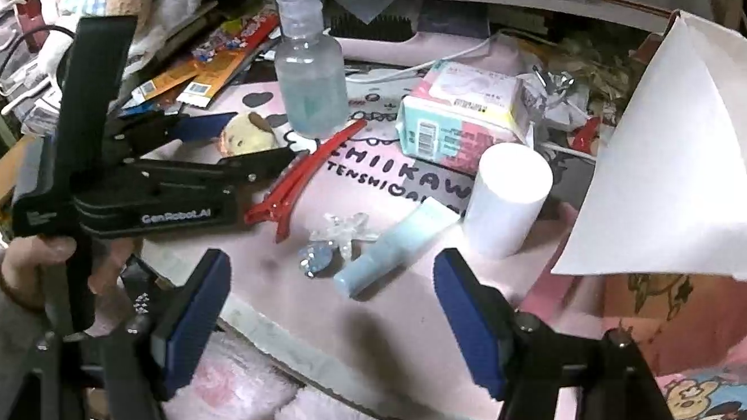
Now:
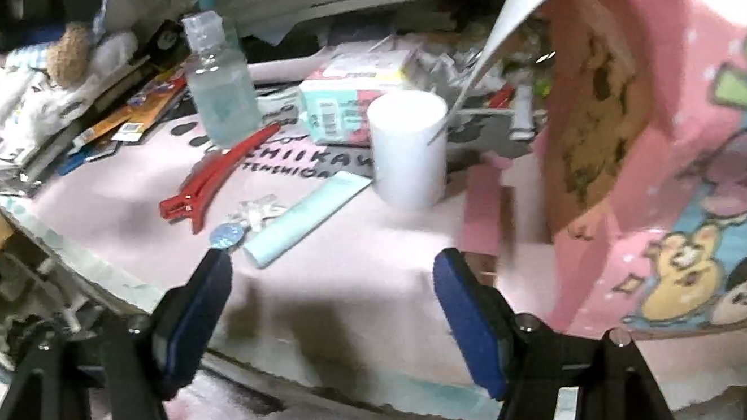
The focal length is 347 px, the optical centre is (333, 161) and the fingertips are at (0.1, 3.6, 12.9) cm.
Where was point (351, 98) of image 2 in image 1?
[455, 126]
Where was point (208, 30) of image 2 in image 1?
[306, 18]
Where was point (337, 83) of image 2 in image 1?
[443, 108]
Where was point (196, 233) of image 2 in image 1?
[279, 242]
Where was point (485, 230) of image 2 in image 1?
[547, 302]
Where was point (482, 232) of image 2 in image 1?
[545, 303]
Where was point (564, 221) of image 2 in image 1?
[618, 313]
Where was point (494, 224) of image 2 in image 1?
[557, 300]
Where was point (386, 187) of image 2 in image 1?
[473, 229]
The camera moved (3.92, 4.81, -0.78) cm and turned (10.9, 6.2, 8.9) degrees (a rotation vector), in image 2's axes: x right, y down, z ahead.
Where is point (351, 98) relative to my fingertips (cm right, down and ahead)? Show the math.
Match in image 1: (455, 126)
Lens distortion: small
With the camera's turn undone = (455, 126) rotated by (-10.9, -6.2, -8.9) degrees = (412, 177)
Shift in y = 177 − 98 = 79 px
Pixels from centre = 177 − 161 = 16 px
Depth = (focal length × move down − pixels from centre × move ahead) / shift = (347 × 4.81 − 16 × (-0.78)) / 79 = (1669.07 − (-12.48)) / 79 = 1681.55 / 79 = 21.3 cm
Right of the camera = (x − centre x) × depth / focal length = (351 − 333) × 21.3 / 347 = 1.1 cm
Down from the camera = (y − centre y) × depth / focal length = (98 − 161) × 21.3 / 347 = -3.9 cm
From the fingertips = (right, down, depth) − fingertips = (1.1, -3.9, 21.3) − (0.1, 3.6, 12.9) = (1.0, -7.5, 8.4) cm
Between the fingers? no
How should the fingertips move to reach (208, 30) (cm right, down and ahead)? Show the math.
Match in image 1: (306, 18)
Lens distortion: too large to triangulate
Depth ≈ 22.3 cm
Right of the camera ≈ -8.9 cm
Down from the camera ≈ -9.4 cm
From the fingertips = (right, down, depth) − fingertips = (-8.9, -9.4, 22.3) − (0.1, 3.6, 12.9) = (-9.0, -13.0, 9.4) cm
Between the fingers? no
